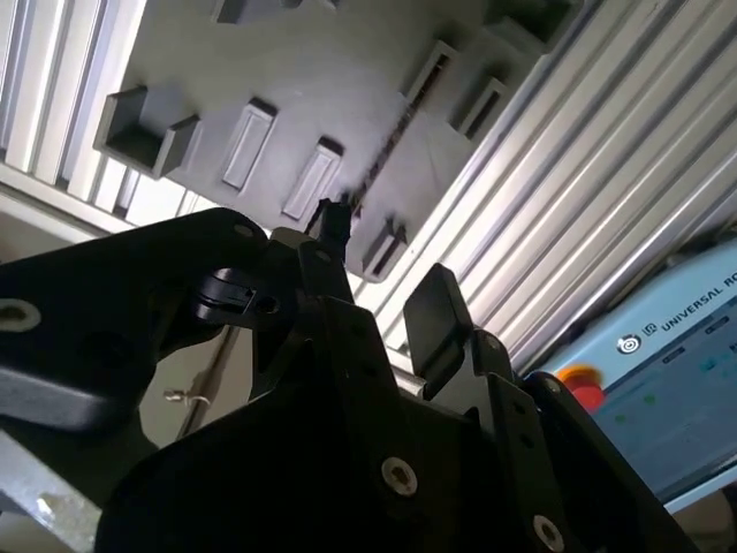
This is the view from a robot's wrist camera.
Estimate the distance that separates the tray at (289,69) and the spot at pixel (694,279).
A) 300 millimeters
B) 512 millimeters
A)

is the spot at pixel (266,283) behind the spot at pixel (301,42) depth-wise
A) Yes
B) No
B)

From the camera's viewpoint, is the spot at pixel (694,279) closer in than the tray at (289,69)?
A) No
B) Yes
A)

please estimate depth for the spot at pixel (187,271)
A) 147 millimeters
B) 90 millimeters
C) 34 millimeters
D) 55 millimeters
B)

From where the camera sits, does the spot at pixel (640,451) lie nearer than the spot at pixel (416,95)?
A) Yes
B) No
B)

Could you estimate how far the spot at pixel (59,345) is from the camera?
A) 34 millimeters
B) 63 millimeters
B)

